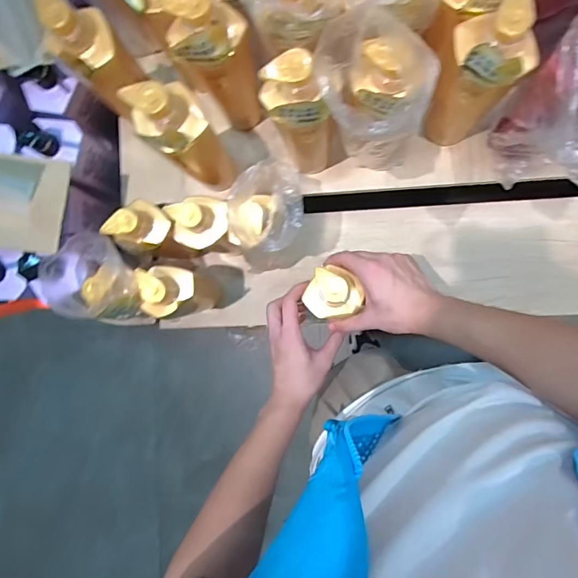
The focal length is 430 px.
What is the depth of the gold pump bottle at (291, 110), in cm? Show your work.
Edges: (279, 54), (316, 172)
Actual size ≈ 15.3 cm
Apparent size = √((316 − 279)² + (172 − 54)²) = 124 px
Distance from the camera = focal length × actual size / apparent size = 430 × 15.3 / 124 = 53.1 cm
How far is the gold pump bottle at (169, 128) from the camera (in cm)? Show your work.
Edges: (150, 80), (216, 190)
Actual size ≈ 16.2 cm
Apparent size = √((216 − 150)² + (190 − 80)²) = 128 px
Distance from the camera = focal length × actual size / apparent size = 430 × 16.2 / 128 = 54.4 cm
